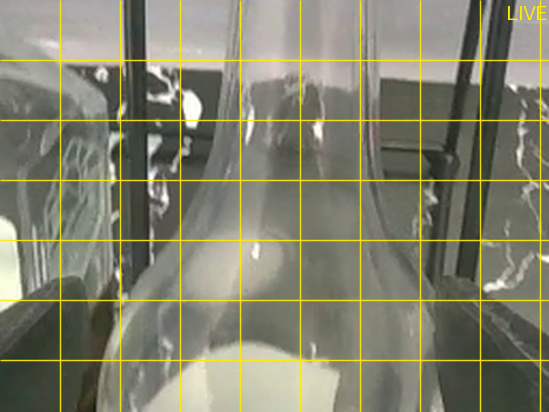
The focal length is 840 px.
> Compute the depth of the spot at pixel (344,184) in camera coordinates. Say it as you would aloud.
one hundred seventy-five millimetres
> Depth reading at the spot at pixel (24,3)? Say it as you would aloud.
three hundred sixty-two millimetres
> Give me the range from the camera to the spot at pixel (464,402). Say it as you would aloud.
one hundred twenty-nine millimetres
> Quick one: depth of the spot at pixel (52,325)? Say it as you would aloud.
one hundred twenty-seven millimetres
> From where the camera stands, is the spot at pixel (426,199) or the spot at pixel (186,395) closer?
the spot at pixel (186,395)
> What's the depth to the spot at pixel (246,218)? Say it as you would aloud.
one hundred seventy-six millimetres
